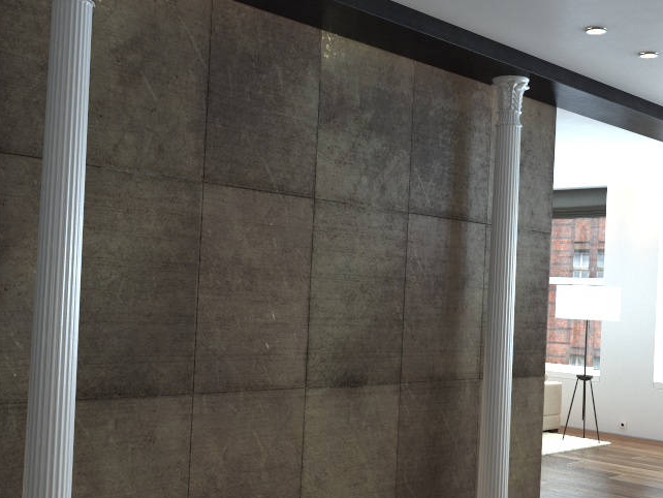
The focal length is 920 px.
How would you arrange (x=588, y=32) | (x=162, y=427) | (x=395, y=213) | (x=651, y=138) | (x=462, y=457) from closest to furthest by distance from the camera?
(x=162, y=427)
(x=588, y=32)
(x=395, y=213)
(x=462, y=457)
(x=651, y=138)

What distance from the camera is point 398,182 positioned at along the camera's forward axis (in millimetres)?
5339

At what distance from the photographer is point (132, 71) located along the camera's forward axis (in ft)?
13.5

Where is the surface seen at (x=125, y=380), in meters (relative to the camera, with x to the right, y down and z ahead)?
(-0.92, 0.59, 4.08)

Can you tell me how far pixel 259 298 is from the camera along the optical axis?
4616 mm

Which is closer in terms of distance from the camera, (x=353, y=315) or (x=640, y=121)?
(x=353, y=315)

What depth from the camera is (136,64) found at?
4.14 m

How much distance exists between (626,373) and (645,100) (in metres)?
4.99

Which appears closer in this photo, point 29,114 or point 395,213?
point 29,114

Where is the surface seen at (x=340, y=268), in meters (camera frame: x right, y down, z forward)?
(0.05, 0.11, 5.01)

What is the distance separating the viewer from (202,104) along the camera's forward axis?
14.4 ft

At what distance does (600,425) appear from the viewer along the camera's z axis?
10.8 m

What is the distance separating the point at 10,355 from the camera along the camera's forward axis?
3.72 metres

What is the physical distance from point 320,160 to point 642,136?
4120 mm

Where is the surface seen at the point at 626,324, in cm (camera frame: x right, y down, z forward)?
(348, 90, 1070)

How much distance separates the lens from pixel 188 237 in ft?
14.2

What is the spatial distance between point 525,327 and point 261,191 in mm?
2464

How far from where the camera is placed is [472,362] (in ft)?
19.1

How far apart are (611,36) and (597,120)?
1824 millimetres

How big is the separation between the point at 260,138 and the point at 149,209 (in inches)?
29.4

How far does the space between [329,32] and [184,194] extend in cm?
131

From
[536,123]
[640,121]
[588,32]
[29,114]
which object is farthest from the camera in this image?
[640,121]

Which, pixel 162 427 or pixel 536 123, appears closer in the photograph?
pixel 162 427
